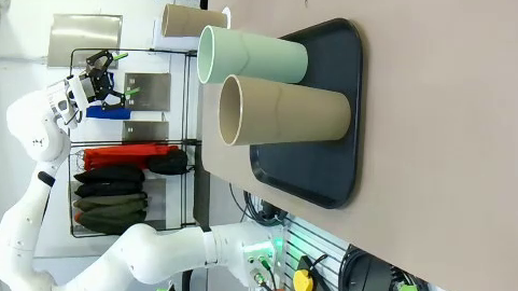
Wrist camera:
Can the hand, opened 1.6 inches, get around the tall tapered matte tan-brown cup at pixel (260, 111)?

no

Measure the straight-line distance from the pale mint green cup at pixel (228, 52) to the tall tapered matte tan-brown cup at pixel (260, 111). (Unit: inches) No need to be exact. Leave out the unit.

6

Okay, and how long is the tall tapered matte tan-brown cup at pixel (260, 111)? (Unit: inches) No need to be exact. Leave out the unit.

7

